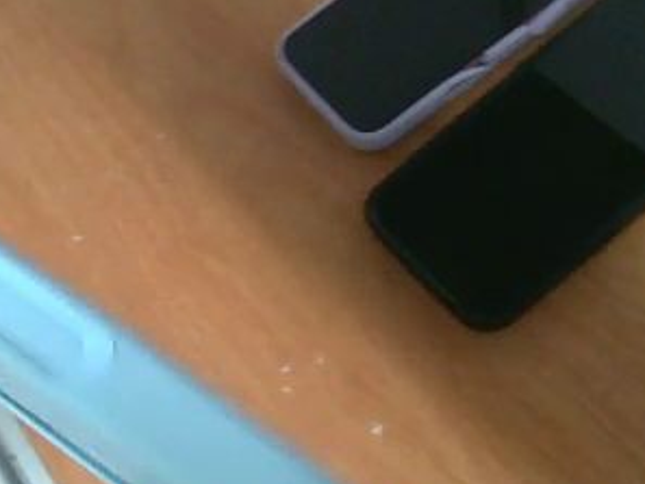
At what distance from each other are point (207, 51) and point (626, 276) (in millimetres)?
210

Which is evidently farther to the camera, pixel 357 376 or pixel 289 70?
pixel 289 70

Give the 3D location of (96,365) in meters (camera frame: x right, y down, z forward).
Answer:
(-0.025, 0.014, 0.092)

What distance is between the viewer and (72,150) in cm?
39.6

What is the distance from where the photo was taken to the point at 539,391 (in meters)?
0.311

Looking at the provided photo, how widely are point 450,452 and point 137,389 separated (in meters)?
0.233

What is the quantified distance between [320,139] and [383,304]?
8.1 centimetres

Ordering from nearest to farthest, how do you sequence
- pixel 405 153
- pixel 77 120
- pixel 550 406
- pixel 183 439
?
1. pixel 183 439
2. pixel 550 406
3. pixel 405 153
4. pixel 77 120

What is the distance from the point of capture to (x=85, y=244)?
373mm

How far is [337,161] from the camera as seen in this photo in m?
0.365

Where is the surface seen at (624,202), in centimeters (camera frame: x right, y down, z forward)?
(10.7, -1.4, 32.2)

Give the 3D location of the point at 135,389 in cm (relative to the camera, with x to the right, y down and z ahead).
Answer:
(-2.0, 1.6, 9.2)

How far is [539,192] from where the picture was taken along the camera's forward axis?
1.084 ft

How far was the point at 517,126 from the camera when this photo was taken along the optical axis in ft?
1.126

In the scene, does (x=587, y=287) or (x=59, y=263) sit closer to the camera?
(x=587, y=287)

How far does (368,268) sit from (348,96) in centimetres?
7.4

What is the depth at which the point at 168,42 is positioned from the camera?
41.2 centimetres

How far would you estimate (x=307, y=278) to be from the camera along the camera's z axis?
34.6cm

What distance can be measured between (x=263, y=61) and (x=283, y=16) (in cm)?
2.6

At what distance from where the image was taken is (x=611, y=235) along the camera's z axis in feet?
1.050

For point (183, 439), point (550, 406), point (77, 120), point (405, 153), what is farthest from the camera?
point (77, 120)

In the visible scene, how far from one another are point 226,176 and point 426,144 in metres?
0.087

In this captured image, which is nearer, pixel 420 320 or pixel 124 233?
pixel 420 320
